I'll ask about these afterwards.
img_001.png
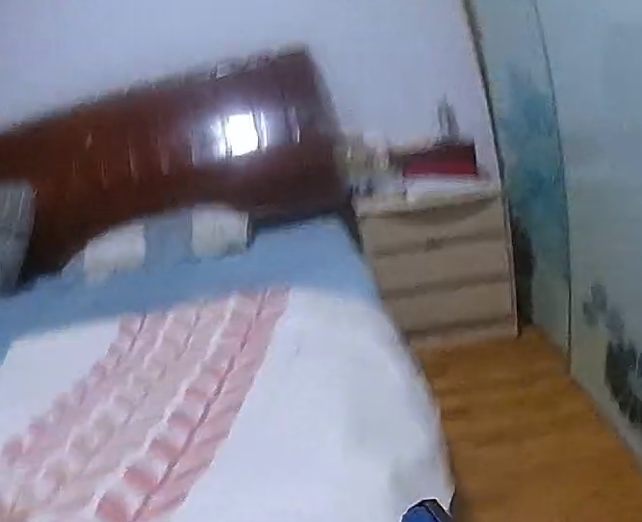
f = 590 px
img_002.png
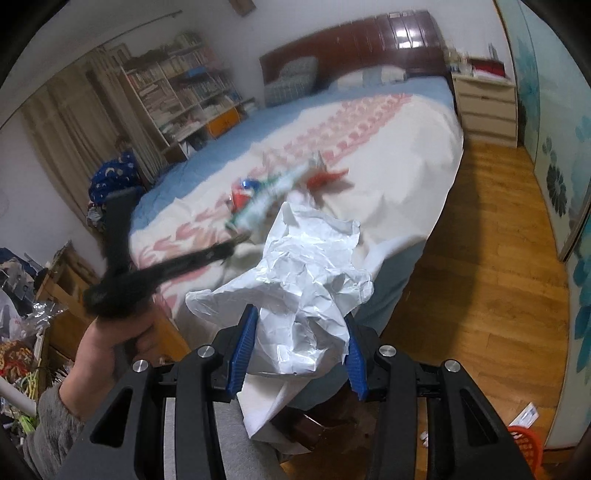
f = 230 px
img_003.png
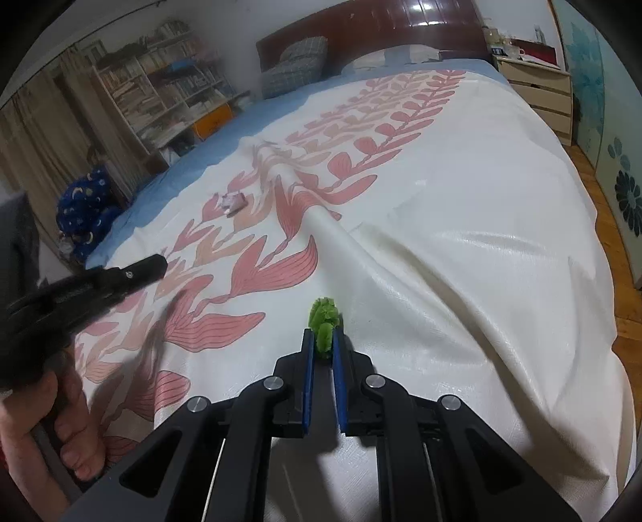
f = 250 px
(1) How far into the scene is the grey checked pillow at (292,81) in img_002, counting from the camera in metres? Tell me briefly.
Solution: About 1.53 m from the camera.
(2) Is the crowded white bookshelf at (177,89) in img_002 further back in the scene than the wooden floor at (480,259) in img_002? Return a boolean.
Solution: True
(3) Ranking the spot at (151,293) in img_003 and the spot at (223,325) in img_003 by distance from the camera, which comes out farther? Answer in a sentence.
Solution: The spot at (151,293) in img_003 is further.
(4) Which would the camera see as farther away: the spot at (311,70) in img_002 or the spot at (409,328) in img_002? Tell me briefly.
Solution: The spot at (311,70) in img_002, I'd say.
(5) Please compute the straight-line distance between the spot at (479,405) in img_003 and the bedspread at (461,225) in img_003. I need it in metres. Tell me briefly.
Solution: 0.11 m or so.
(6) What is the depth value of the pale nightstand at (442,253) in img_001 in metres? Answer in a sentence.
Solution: The camera is 1.90 m from the pale nightstand at (442,253) in img_001.
